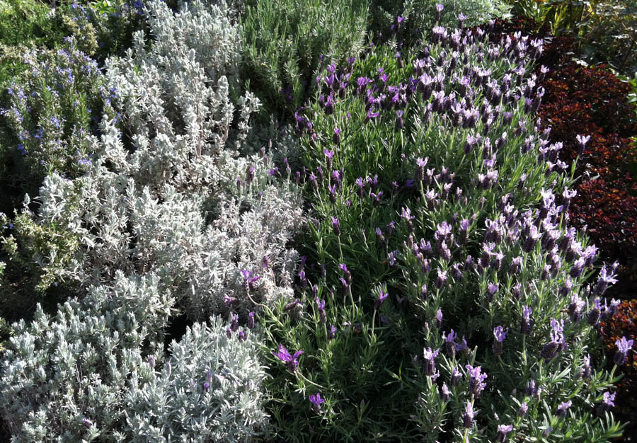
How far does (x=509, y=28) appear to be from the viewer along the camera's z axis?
4.32 metres

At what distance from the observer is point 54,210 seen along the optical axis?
2.49 metres

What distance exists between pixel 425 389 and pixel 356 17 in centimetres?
312

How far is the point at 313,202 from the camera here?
3.13m

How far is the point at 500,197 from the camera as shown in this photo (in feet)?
8.80

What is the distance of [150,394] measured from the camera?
2049 mm

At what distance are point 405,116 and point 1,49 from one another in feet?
9.82

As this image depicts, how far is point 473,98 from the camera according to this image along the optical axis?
328 cm

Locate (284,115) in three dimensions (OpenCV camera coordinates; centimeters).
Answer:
(-27, -84, 391)

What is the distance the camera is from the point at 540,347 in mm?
2068

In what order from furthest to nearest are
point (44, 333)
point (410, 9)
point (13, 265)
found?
point (410, 9), point (13, 265), point (44, 333)

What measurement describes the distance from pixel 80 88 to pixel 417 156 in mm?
2263

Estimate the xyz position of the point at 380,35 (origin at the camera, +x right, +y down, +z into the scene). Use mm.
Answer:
(528, -1589, 4184)

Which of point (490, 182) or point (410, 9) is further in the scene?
point (410, 9)

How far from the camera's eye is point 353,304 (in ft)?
7.48

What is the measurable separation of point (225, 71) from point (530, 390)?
10.1 feet

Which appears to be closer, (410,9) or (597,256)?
(597,256)

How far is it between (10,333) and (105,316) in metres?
0.47

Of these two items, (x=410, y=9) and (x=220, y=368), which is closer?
(x=220, y=368)

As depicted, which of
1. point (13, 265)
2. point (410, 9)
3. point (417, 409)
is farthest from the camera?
point (410, 9)

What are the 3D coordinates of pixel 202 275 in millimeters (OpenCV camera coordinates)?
(-616, 286, 2598)

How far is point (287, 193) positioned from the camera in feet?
9.93

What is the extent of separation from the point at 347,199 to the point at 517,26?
265cm
